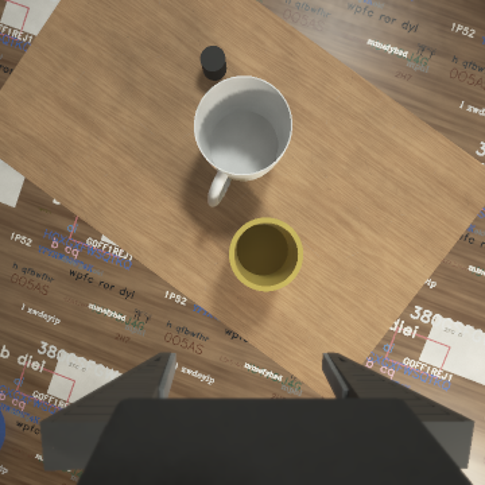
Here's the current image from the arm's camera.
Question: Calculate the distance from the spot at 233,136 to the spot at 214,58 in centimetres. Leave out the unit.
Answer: 7.6

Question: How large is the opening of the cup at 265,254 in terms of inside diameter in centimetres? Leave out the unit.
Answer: 5.4

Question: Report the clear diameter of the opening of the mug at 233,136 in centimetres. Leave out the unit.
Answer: 8.0

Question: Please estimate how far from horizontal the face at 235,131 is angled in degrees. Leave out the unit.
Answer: 0

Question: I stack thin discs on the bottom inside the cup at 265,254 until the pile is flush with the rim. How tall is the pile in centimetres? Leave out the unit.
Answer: 6.8

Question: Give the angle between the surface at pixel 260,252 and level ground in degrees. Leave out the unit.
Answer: 0

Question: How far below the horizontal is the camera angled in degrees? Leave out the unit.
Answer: 88

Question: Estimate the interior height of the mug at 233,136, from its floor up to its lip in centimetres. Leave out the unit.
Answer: 6.3

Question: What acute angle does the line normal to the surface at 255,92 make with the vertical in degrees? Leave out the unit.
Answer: 86

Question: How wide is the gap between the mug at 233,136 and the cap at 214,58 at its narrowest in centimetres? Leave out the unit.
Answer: 3.7

